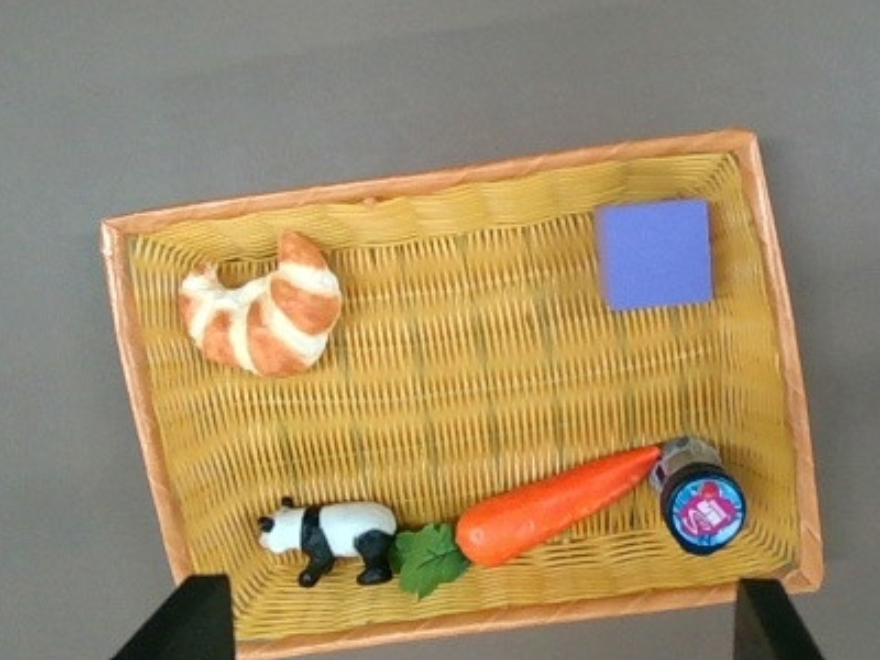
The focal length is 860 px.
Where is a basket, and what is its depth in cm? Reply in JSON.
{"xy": [478, 372], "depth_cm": 56.7}
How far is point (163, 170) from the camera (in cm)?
56.0
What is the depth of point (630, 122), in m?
0.556
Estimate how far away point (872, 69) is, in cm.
55.2
